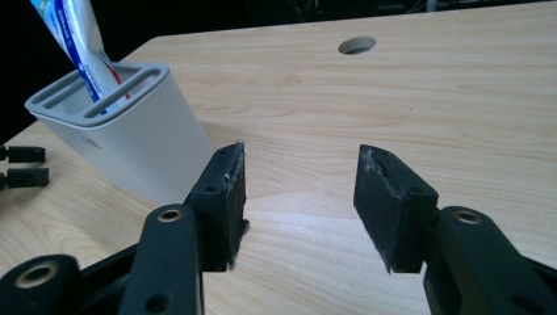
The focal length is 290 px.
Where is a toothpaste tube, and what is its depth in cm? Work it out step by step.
Pixel: (66, 15)
Edges: (63, 51), (98, 29)
Apparent span = sqrt((98 - 63)^2 + (51 - 29)^2) = 41 px
Actual span: about 3.2 cm
Distance from the camera = focal length * actual span / apparent span = 290 * 3.2 / 41 = 22.6 cm
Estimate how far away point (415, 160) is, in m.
0.229
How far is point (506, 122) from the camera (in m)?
0.230
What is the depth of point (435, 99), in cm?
27.3
